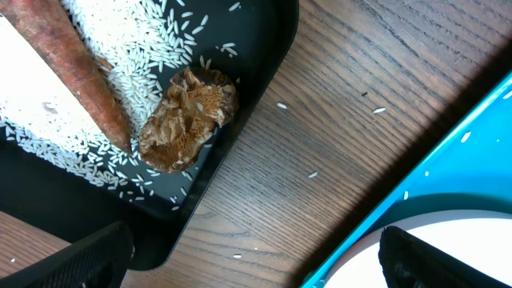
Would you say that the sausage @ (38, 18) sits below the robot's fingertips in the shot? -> No.
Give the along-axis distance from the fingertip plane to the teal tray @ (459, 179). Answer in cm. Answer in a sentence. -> Looking down the gripper's axis, the fingertips are behind the teal tray @ (459, 179) by 6.1 centimetres.
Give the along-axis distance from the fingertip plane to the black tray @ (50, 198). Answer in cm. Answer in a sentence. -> Looking down the gripper's axis, the fingertips are behind the black tray @ (50, 198) by 6.8 centimetres.
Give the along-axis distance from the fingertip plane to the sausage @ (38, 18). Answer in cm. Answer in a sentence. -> Looking down the gripper's axis, the fingertips are behind the sausage @ (38, 18) by 7.0 centimetres.
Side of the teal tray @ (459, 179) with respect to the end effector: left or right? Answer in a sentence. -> To reach the teal tray @ (459, 179), the hand has to go right.
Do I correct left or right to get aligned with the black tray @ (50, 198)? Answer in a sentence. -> In the photo, the black tray @ (50, 198) is found to the left of the gripper.
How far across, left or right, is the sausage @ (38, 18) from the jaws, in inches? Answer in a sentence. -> Seen from the wrist camera, the sausage @ (38, 18) is offset from the fingertips by 4.2 inches left.
